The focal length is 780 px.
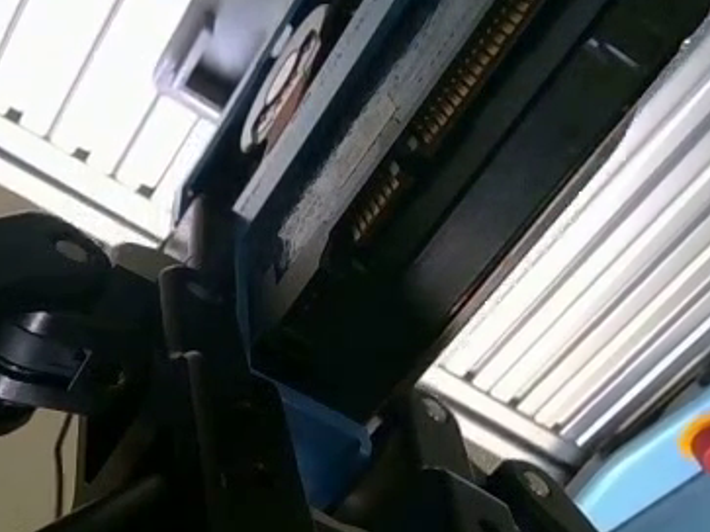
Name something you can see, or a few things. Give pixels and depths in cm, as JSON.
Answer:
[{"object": "disk", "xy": [407, 83], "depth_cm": 12.4}]

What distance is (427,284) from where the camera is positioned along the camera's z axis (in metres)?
0.122

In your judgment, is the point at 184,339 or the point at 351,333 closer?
the point at 184,339

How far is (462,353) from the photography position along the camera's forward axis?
49.8 centimetres

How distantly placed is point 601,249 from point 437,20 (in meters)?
0.376

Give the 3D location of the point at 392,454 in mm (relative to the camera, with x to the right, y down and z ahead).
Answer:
(6, 30, 122)

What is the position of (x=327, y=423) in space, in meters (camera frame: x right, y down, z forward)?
(-0.004, 0.025, 0.121)

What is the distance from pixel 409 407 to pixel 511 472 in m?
0.019

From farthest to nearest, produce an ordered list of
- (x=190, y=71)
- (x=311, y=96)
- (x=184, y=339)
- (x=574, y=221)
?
(x=574, y=221)
(x=190, y=71)
(x=311, y=96)
(x=184, y=339)

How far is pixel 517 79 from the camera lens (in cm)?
11.3

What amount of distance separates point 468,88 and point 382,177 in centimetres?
1.7

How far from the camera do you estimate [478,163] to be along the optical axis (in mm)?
116

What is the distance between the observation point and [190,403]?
0.088m

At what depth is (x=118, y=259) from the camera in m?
0.119

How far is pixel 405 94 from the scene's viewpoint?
0.401ft

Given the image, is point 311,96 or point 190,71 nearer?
point 311,96

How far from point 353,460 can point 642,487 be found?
44.6cm

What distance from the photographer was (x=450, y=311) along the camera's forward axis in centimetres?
12.3
